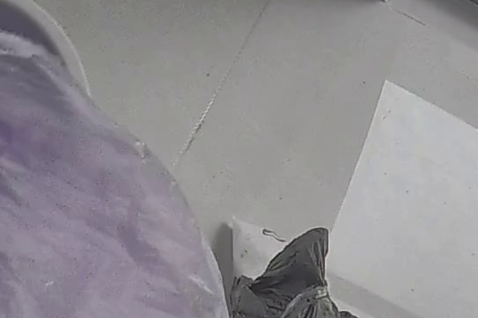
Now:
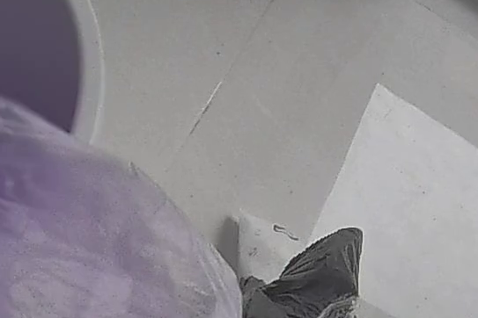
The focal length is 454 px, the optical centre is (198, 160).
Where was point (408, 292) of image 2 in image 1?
[396, 287]
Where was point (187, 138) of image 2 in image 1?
[183, 155]
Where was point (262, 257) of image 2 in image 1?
[252, 258]
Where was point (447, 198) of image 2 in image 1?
[432, 195]
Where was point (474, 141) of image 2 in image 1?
[456, 140]
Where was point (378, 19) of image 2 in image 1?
[358, 30]
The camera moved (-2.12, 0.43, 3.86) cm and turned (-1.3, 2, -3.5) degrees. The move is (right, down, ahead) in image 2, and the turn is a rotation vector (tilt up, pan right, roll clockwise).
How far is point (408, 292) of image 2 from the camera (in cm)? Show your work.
Same point in image 1: (396, 287)
Lens distortion: too large to triangulate
Depth by eye ~ 40.2 cm
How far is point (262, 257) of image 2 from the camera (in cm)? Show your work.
Same point in image 1: (252, 258)
Lens distortion: small
Without the rotation = (252, 258) rotated by (1.3, -2, 3.5) degrees = (230, 250)
Parallax in x = 230 - 262 = -32 px
Pixels from centre = 230 - 198 = 32 px
Depth = (focal length * move right - pixels from centre * move ahead) / parallax = (454 * (-2.12) - 32 * 3.86) / (-32) = (-962.48 - 123.52) / (-32) = -1086 / (-32) = 33.9 cm
